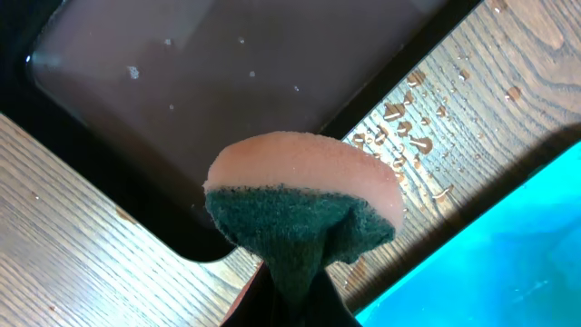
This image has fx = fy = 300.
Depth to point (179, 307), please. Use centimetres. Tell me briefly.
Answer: The camera is separated from point (179, 307) by 23.6 centimetres.
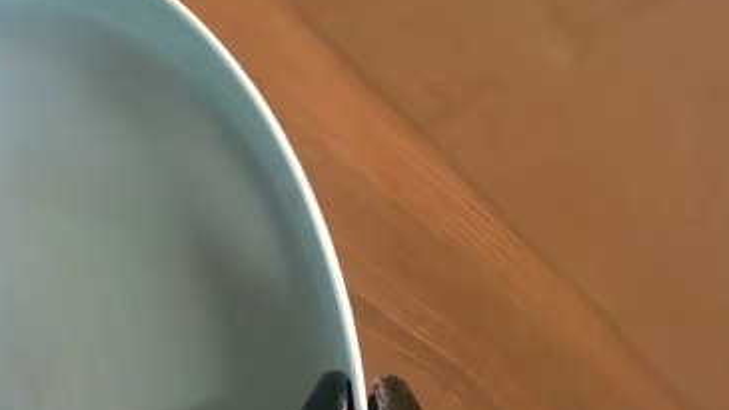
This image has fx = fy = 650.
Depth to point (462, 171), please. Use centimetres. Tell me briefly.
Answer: The camera is separated from point (462, 171) by 49.9 centimetres.
